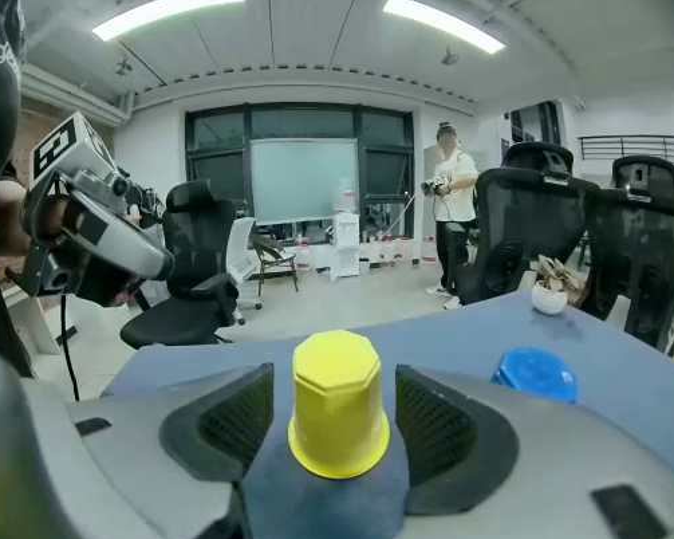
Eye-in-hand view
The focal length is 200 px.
<question>Tell me if pixel (308, 311) is nearer to the camera than 0.8 metres. Return a boolean.</question>
<answer>False</answer>
<question>Give me the range from the camera to pixel (319, 272). Report lengths in m. Round it.</question>
<answer>2.9 metres</answer>
<question>Work out how far pixel (452, 124) is from the camera's viewpoint. Report lengths in m. Round it.</question>
<answer>2.8 metres</answer>
<question>Which has the lower depth value, pixel (236, 374) or pixel (515, 338)?</question>
<answer>Pixel (236, 374)</answer>
<question>distance from camera to pixel (291, 178)? Report lengths in m. Round it.</question>
<answer>2.9 metres</answer>
<question>Taking depth into account, what's the distance between pixel (452, 124) and pixel (341, 270)? Report lengths in m. Round it.</question>
<answer>3.1 metres</answer>
<question>In the actual world, pixel (319, 272) is how far from pixel (308, 311)? Report lengths in m. Round it.</question>
<answer>1.1 metres</answer>
<question>Depth reading at pixel (341, 270)? Report lengths in m. Round it.</question>
<answer>2.7 metres</answer>
